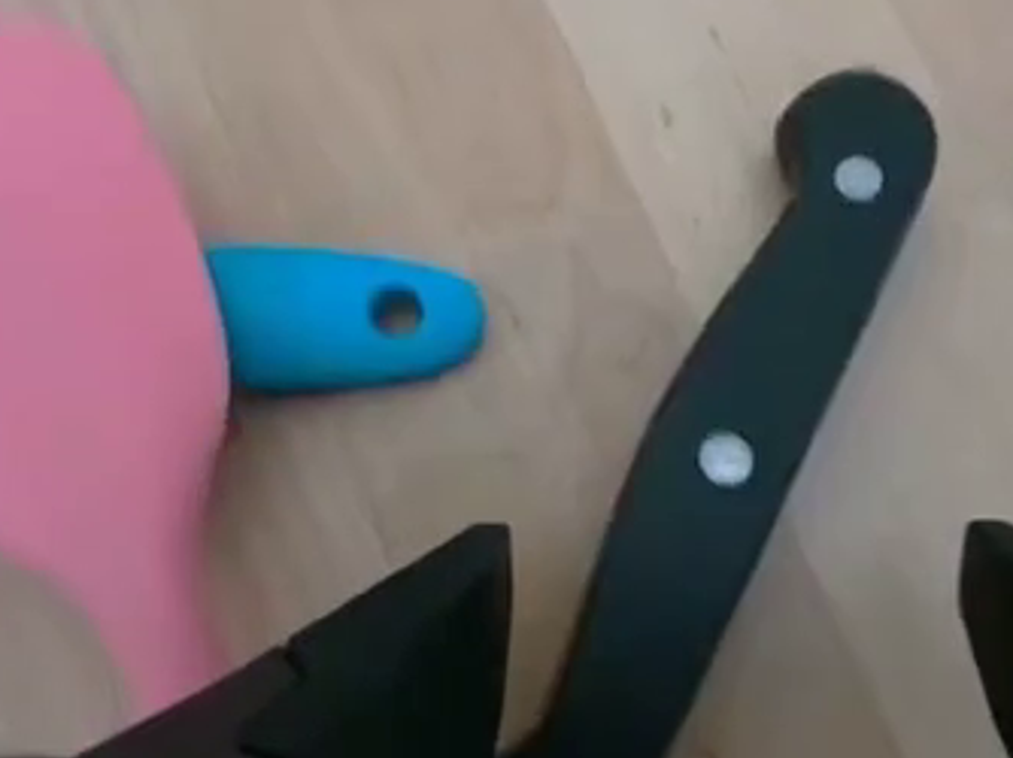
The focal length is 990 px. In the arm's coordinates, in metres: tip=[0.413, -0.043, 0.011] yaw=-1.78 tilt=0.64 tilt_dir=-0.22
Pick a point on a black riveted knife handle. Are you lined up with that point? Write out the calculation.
Black riveted knife handle: pixel (723, 450)
Where the gripper would land if lowered vertically: (736, 558)
Error right in the image ≈ -0.001 m
Error up in the image ≈ 0.011 m
Image right, in the arm's axes = (cos(yaw), sin(yaw)) = (cos(-1.78), sin(-1.78)) = (-0.208, -0.978)
Image up, in the arm's axes = (-sin(yaw), cos(yaw)) = (0.978, -0.208)
Move = error right * image right + error up * image up = -0.001 * (-0.208, -0.978) + 0.011 * (0.978, -0.208) = (0.011, -0.001) m
Target = tip + move = (0.413, -0.043) + (0.011, -0.001) = (0.424, -0.044) m
Distance to move = sqrt(0.011^2 + (-0.001)^2) = 0.011 m
Lined up (within 0.02 m)? 0.011 < 0.02, so yes
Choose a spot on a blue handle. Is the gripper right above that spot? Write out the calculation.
Blue handle: pixel (347, 313)
Where the gripper would land if lowered vertically: (736, 558)
Error right in the image ≈ -0.046 m
Error up in the image ≈ 0.028 m
Image right, in the arm's axes = (cos(yaw), sin(yaw)) = (cos(-1.78), sin(-1.78)) = (-0.208, -0.978)
Image up, in the arm's axes = (-sin(yaw), cos(yaw)) = (0.978, -0.208)
Move = error right * image right + error up * image up = -0.046 * (-0.208, -0.978) + 0.028 * (0.978, -0.208) = (0.037, 0.039) m
Target = tip + move = (0.413, -0.043) + (0.037, 0.039) = (0.450, -0.004) m
Distance to move = sqrt(0.037^2 + 0.039^2) = 0.054 m
Lined up (within 0.02 m)? 0.054 >= 0.02, so no
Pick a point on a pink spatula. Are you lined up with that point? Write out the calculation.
Pink spatula: pixel (31, 298)
Where the gripper would land if lowered vertically: (736, 558)
Error right in the image ≈ -0.077 m
Error up in the image ≈ 0.027 m
Image right, in the arm's axes = (cos(yaw), sin(yaw)) = (cos(-1.78), sin(-1.78)) = (-0.208, -0.978)
Image up, in the arm's axes = (-sin(yaw), cos(yaw)) = (0.978, -0.208)
Move = error right * image right + error up * image up = -0.077 * (-0.208, -0.978) + 0.027 * (0.978, -0.208) = (0.042, 0.070) m
Target = tip + move = (0.413, -0.043) + (0.042, 0.070) = (0.455, 0.027) m
Distance to move = sqrt(0.042^2 + 0.070^2) = 0.082 m
Lined up (within 0.02 m)? 0.082 >= 0.02, so no
